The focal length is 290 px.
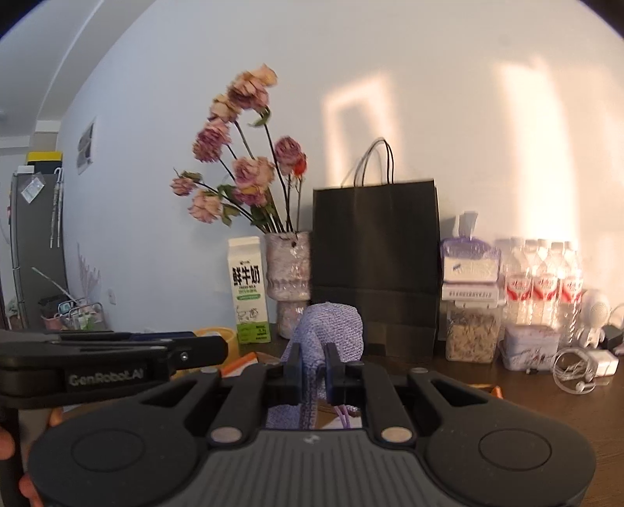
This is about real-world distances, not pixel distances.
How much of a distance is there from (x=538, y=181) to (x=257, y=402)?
0.651 m

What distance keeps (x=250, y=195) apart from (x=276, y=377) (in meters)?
0.499

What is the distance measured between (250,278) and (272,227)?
121 mm

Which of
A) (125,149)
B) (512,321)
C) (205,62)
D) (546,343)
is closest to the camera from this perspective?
(546,343)

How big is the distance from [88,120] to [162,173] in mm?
1391

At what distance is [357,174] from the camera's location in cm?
63.0

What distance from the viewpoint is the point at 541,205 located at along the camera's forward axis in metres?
0.446

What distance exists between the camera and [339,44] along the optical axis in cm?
57.7

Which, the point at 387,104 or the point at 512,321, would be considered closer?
the point at 512,321

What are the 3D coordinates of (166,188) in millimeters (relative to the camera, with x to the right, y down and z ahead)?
(-565, -359, 973)

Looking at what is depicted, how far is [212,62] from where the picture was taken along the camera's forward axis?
785 millimetres

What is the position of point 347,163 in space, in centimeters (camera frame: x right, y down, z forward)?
(8.0, -27.7, 63.6)

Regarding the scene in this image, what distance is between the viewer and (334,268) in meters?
0.583

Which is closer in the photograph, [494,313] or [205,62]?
[494,313]

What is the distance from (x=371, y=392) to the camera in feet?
0.249

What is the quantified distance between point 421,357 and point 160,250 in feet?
3.310

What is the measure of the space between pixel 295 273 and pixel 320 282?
0.059 metres

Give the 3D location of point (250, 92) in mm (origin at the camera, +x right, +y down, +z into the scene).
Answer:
(-99, -296, 377)

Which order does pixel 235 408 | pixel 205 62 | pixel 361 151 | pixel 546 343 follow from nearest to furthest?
1. pixel 235 408
2. pixel 546 343
3. pixel 361 151
4. pixel 205 62

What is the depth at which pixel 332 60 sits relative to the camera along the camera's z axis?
1.957 feet

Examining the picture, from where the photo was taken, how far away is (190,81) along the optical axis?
84.9 centimetres

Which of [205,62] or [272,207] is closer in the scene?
[272,207]

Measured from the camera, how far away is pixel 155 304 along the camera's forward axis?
1.120 meters
